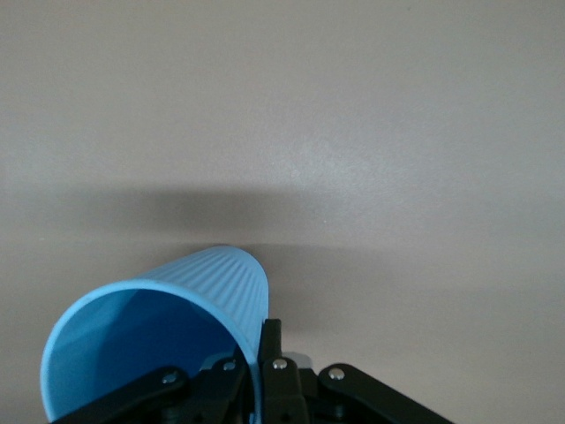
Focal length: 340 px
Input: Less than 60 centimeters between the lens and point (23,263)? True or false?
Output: True.
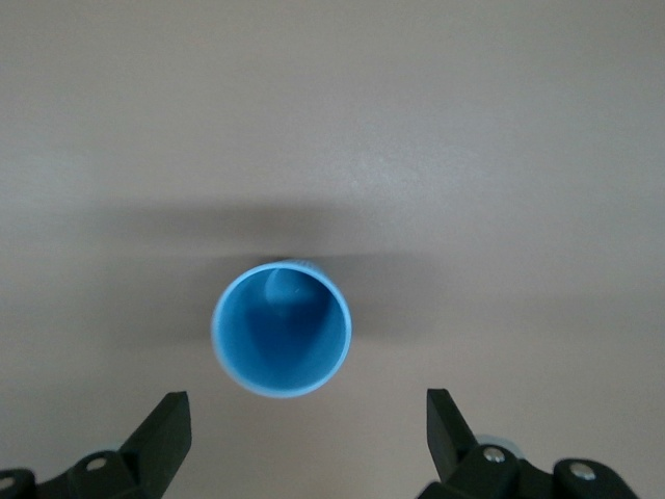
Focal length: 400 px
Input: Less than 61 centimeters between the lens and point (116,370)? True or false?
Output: True.
